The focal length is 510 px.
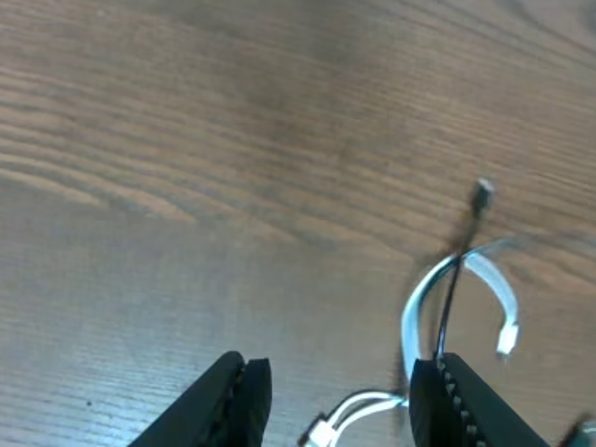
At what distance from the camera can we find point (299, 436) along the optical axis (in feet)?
1.17

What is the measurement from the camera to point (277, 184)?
374mm

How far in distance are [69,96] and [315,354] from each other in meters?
0.25

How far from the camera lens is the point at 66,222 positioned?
0.35 m

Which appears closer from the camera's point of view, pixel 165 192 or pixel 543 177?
pixel 165 192

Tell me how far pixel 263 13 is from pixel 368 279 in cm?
21.6

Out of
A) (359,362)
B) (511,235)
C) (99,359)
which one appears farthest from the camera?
(511,235)

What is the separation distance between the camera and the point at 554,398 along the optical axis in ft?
1.26

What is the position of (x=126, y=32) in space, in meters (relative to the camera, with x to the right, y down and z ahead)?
(-0.122, -0.137, 0.371)

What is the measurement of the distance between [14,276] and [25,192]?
0.179 feet

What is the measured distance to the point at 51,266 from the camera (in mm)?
348

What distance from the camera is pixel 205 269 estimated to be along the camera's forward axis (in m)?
0.36

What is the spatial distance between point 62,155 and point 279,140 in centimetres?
14.7

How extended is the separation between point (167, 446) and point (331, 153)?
1.080 ft

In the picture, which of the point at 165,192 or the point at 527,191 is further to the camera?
the point at 527,191

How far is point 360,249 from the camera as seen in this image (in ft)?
1.24

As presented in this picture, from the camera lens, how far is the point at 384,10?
0.40m

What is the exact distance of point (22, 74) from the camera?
35.8cm

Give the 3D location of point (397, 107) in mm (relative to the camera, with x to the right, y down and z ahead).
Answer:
(78, -91, 394)

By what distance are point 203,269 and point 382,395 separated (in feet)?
0.51

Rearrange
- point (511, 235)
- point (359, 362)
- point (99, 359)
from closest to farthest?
point (99, 359) < point (359, 362) < point (511, 235)

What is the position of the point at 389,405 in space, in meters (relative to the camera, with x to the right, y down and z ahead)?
(0.066, 0.130, 0.367)
